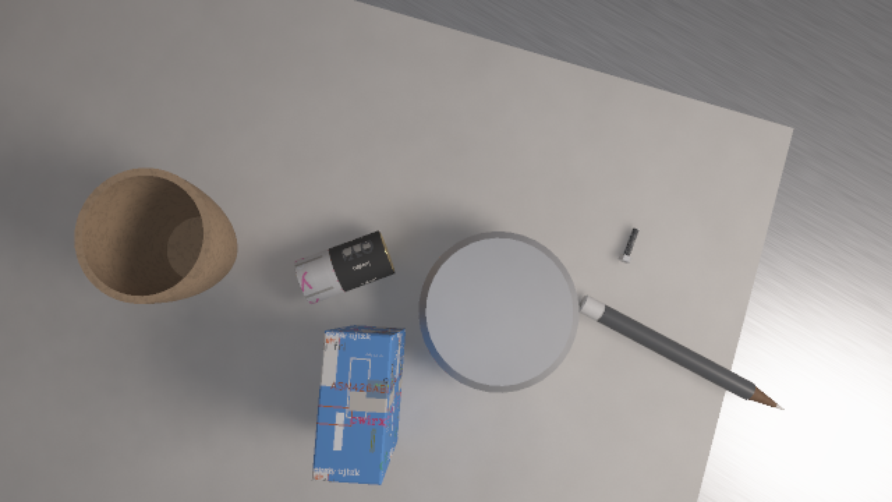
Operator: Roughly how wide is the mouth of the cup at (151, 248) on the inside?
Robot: ~5.7 cm
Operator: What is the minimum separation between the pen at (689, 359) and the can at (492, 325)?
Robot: ~0.5 cm
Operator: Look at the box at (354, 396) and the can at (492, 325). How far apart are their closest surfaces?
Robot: ~0.9 cm
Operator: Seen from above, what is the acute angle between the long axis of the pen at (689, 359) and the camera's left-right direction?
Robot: ~28°
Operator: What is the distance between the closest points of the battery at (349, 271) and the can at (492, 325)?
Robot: ~1.8 cm
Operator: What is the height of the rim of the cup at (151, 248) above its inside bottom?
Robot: ~6.9 cm
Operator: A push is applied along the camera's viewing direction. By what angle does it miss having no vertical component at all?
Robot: ~85°
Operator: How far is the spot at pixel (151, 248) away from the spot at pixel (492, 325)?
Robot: ~19.5 cm
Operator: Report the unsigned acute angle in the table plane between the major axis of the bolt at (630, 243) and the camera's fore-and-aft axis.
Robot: ~22°
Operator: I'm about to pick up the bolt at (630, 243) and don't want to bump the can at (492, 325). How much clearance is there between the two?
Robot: ~3.5 cm
